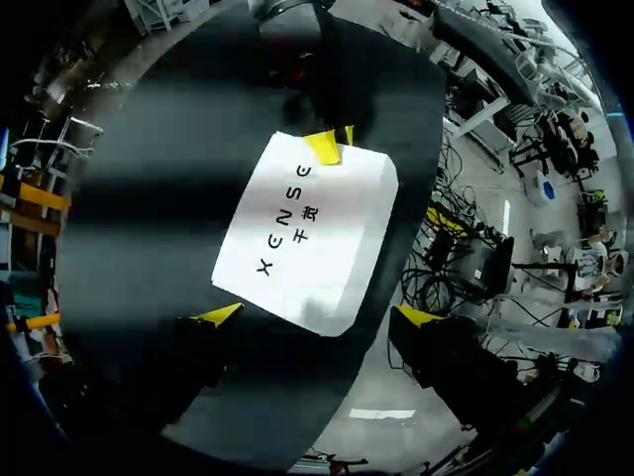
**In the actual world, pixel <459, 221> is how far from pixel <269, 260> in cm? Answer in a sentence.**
I'd say 130.2 cm.

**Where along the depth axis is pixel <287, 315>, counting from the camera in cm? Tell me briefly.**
Approximately 18.8 cm.

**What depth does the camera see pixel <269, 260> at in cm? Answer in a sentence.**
It's roughly 20.1 cm from the lens.

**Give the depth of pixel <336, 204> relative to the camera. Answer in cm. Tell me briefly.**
Maybe 19.9 cm.

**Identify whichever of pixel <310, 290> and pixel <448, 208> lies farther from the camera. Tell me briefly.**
Pixel <448, 208>.

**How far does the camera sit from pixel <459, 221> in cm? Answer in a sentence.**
Its depth is about 110.5 cm.

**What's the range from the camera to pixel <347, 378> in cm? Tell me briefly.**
25.1 cm.

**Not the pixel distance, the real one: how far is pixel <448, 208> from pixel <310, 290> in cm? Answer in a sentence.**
They're about 127.8 cm apart.

